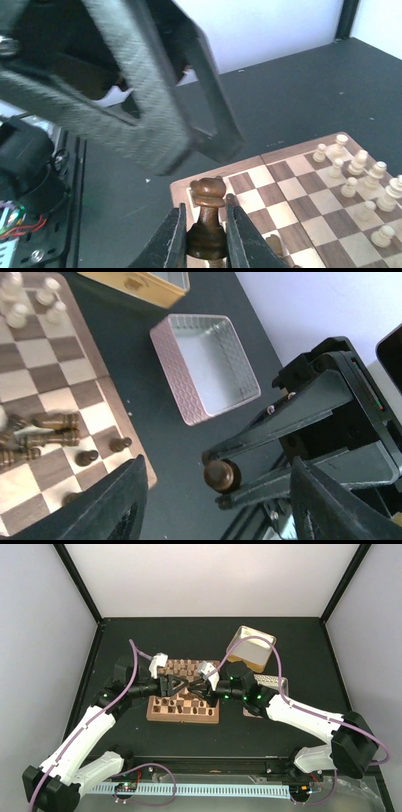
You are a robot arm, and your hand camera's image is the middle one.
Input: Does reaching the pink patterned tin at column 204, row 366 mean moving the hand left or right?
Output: left
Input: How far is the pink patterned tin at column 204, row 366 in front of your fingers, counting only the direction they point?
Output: 400 mm
